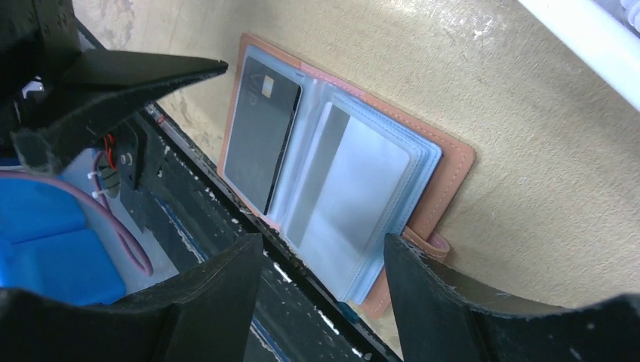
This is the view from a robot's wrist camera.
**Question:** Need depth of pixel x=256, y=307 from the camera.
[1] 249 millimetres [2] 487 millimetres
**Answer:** [1] 249 millimetres

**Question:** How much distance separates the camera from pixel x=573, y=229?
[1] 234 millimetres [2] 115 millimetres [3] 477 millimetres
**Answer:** [2] 115 millimetres

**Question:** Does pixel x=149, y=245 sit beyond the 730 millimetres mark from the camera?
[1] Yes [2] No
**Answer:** [2] No

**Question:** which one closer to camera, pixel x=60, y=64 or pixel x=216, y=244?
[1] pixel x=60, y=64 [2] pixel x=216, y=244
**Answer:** [1] pixel x=60, y=64

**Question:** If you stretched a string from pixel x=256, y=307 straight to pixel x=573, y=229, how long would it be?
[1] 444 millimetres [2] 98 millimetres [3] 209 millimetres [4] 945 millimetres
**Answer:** [3] 209 millimetres

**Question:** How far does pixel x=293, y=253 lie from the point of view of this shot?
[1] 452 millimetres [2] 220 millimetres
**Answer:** [2] 220 millimetres

